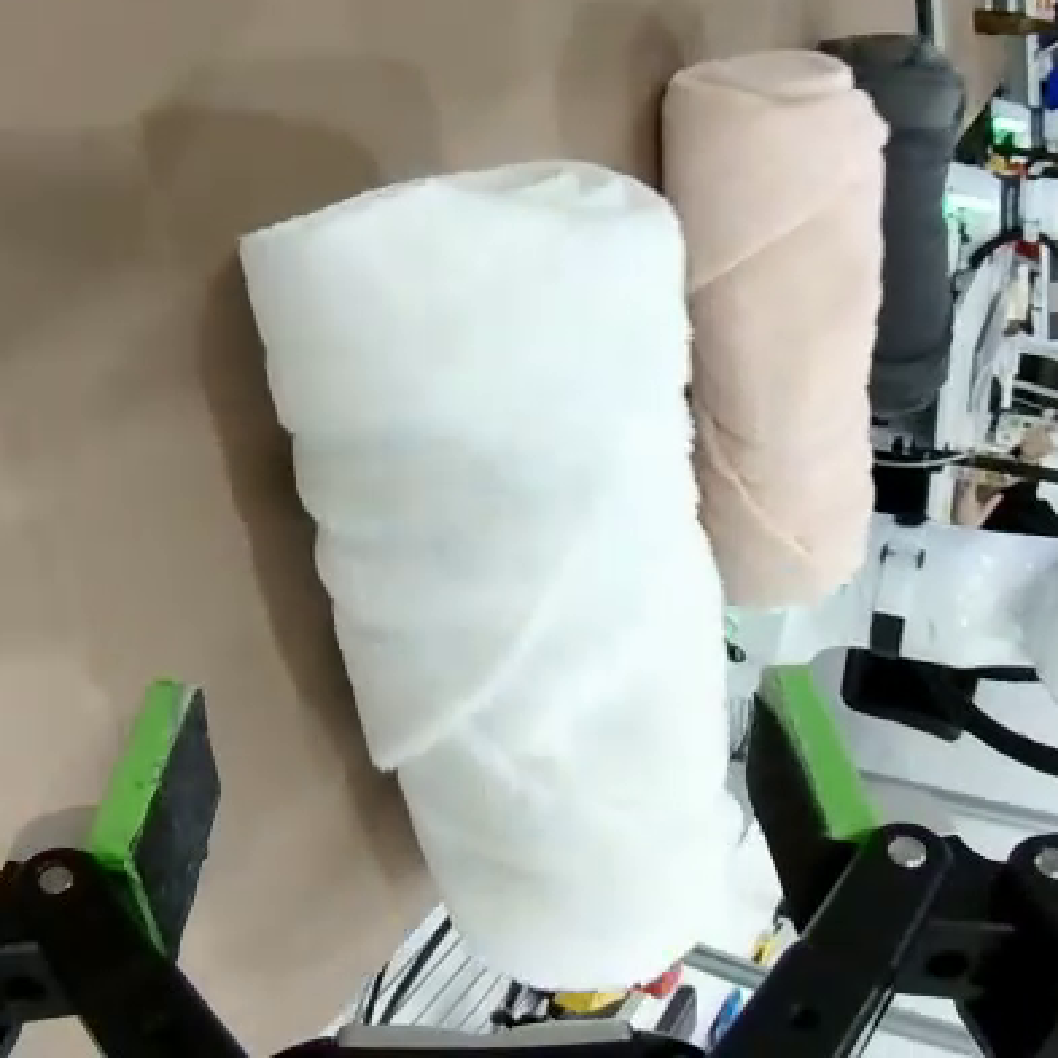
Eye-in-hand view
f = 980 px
> Horizontal position check: is the white towel at (477, 332) right or left of the cream-pink towel roll in the image?
left
> If the gripper fingers can only open to 6 inches, is the white towel at (477, 332) too wide to fit between them? True or false?
false
> Relative to the photo, should the cream-pink towel roll be pushed down or up so it arrives at the white towel at (477, 332)?
down
